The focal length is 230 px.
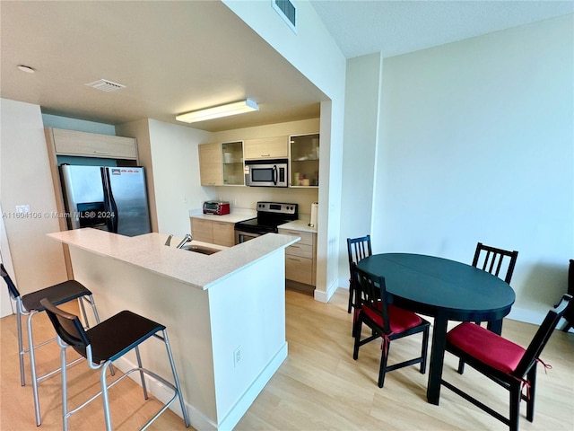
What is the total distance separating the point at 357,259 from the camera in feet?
8.39

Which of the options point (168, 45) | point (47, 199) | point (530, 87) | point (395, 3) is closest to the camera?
point (168, 45)

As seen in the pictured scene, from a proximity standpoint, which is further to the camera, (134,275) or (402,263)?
(402,263)

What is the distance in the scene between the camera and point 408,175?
2.83m

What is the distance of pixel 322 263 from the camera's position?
9.43 ft

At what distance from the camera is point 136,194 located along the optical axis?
332 centimetres

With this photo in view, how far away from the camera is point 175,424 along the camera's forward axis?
1.48 metres

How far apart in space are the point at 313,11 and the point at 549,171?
2707mm

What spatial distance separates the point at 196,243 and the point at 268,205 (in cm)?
183

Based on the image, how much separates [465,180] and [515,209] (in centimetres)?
55

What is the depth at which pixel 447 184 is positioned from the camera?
2.64m

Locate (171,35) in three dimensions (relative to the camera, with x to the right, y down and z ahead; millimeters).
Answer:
(-701, -1094, 1378)

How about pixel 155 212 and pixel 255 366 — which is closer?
pixel 255 366

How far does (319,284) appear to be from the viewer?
2.95m

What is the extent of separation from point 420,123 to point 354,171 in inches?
35.9

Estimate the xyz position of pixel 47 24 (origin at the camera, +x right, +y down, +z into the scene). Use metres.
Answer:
(-1.35, -1.07, 1.27)

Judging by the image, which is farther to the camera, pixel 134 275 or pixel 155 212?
pixel 155 212

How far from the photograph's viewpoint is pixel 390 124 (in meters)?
2.85

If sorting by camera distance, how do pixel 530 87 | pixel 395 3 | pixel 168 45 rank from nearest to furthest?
pixel 168 45 → pixel 395 3 → pixel 530 87

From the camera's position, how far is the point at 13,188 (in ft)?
8.40

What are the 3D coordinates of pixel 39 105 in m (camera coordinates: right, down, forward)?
(-2.89, -1.28, 2.64)

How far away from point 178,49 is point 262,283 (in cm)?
172

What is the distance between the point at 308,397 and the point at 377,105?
3004 millimetres
